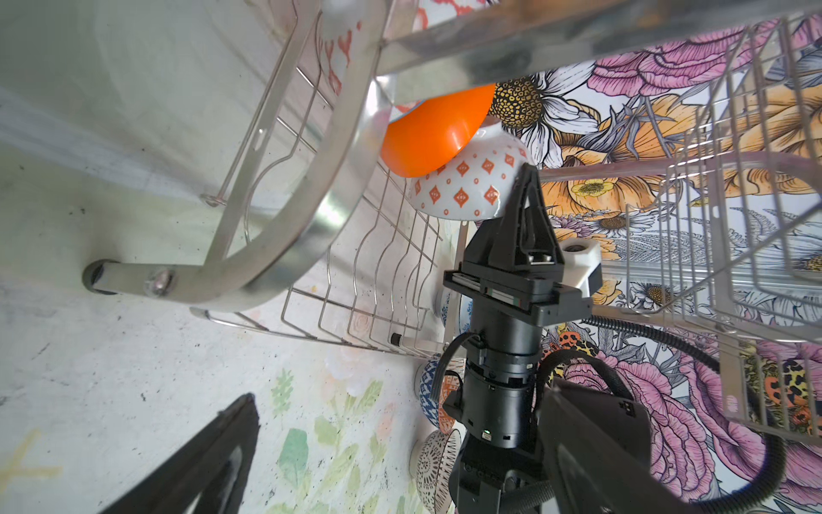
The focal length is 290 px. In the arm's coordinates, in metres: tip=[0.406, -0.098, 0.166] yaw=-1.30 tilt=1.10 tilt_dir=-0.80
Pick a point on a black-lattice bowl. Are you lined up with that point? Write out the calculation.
Black-lattice bowl: at (434, 467)
Spot straight below the gripper: (168, 337)
Gap right in the picture ≈ 0.297 m
Gap up in the picture ≈ -0.253 m
Picture right, in the arm's axes = (cos(yaw), sin(yaw)) = (cos(-1.30), sin(-1.30)) = (0.267, -0.964)
Picture up, in the arm's axes = (-sin(yaw), cos(yaw)) = (0.964, 0.267)
Move = gap right · picture right + gap up · picture up = 0.297 · (0.267, -0.964) + (-0.253) · (0.964, 0.267) = (-0.165, -0.354) m
New position = tip + move = (0.406, -0.098) + (-0.165, -0.354) = (0.241, -0.452) m
Length of the move = √((-0.165)² + (-0.354)²) = 0.391 m
Lined up (within 0.02 m)? 0.391 ≥ 0.02, so no
